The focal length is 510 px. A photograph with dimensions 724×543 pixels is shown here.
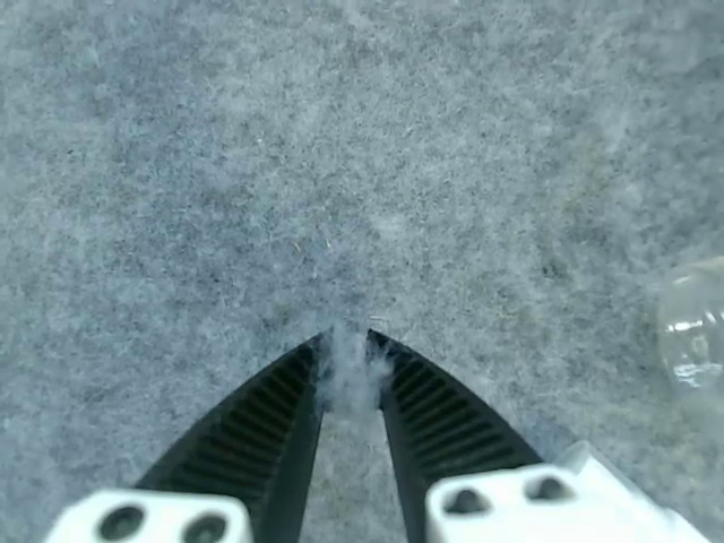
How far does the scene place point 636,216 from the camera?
141 mm

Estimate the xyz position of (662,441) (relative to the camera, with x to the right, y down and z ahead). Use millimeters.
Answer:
(78, 44, 133)

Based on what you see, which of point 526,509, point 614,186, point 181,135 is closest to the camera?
point 526,509

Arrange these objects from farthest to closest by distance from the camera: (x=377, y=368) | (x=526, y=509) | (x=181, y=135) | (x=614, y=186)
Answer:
(x=181, y=135) > (x=614, y=186) > (x=377, y=368) > (x=526, y=509)

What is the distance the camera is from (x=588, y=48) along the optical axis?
0.485 ft

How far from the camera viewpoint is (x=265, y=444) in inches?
3.72

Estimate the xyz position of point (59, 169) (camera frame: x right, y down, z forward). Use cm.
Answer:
(-9.9, -3.3, 16.8)

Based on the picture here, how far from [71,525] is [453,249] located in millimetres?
109

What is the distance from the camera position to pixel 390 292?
0.483 feet

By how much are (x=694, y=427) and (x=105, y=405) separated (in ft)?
0.542

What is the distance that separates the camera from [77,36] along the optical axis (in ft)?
0.568

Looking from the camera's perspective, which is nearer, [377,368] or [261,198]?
[377,368]

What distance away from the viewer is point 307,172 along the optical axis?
15.5cm

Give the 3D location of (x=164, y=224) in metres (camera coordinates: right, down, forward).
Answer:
(-0.062, -0.015, 0.160)

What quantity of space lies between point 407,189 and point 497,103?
0.036 meters

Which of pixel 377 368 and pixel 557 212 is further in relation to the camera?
pixel 557 212

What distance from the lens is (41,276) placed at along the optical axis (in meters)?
0.164

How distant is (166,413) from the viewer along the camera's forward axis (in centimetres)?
15.2

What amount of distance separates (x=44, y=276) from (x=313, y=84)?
105 mm

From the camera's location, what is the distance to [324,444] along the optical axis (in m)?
0.145

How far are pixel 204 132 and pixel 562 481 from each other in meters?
0.139

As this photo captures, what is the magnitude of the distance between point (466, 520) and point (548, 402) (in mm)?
76

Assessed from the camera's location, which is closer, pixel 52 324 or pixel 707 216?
pixel 707 216
